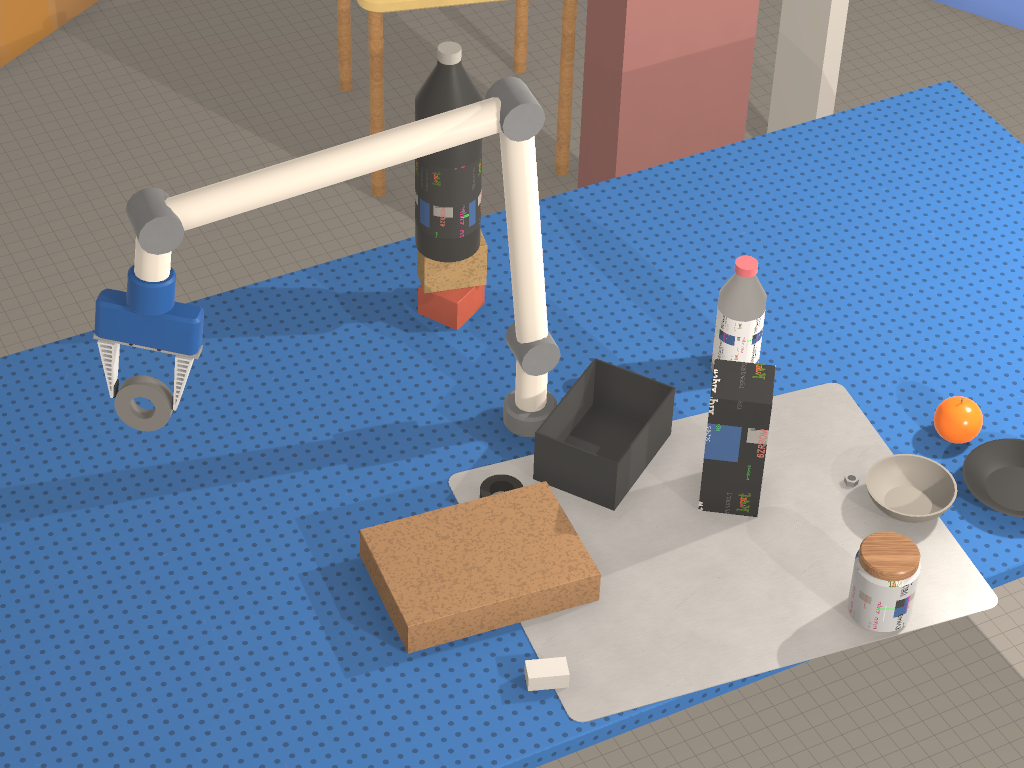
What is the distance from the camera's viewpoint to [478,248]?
3.15m

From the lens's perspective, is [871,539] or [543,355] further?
[543,355]

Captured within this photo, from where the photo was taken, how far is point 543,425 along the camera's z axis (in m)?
2.94

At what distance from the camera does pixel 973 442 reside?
306.1 centimetres

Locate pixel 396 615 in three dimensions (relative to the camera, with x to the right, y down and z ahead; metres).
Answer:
(-0.137, 0.274, 2.764)

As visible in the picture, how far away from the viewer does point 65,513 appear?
2.92 meters

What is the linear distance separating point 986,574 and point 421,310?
0.86 m

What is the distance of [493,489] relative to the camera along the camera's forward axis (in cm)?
295.9

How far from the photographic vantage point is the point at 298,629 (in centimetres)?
278.2

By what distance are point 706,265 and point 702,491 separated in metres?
0.51

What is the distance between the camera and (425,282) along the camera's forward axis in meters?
3.17

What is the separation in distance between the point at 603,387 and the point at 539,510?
257mm

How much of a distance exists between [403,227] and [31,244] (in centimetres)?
72.4

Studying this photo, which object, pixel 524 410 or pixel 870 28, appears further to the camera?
pixel 870 28

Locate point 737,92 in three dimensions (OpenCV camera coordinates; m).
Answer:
(0.405, -0.523, 4.194)

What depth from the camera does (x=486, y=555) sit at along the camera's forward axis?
2.81 metres
